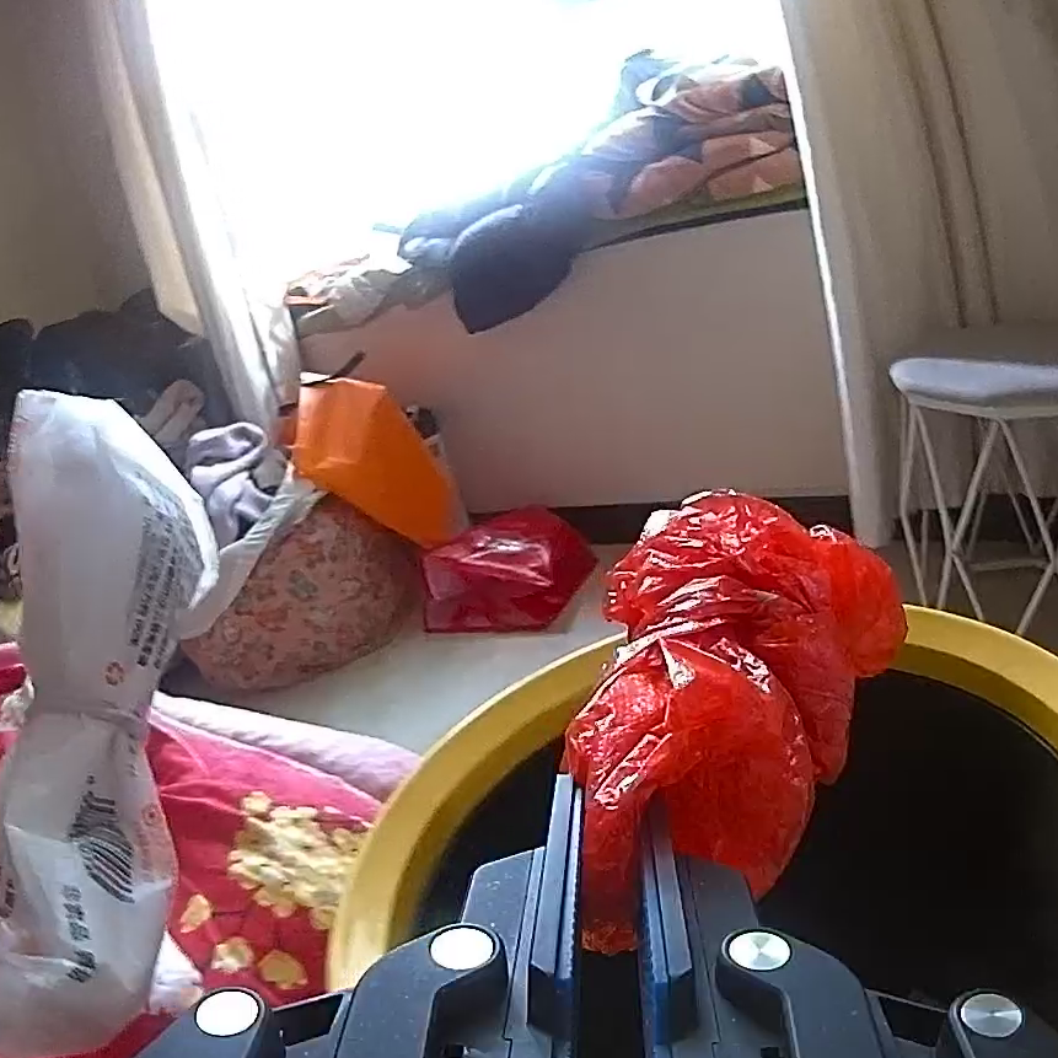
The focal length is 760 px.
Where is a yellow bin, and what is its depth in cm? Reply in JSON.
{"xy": [998, 837], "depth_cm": 25.6}
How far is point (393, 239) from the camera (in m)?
1.782
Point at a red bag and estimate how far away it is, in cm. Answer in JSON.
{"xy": [514, 570], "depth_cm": 147.8}
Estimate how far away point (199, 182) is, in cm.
144.6
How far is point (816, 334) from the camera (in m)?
1.226
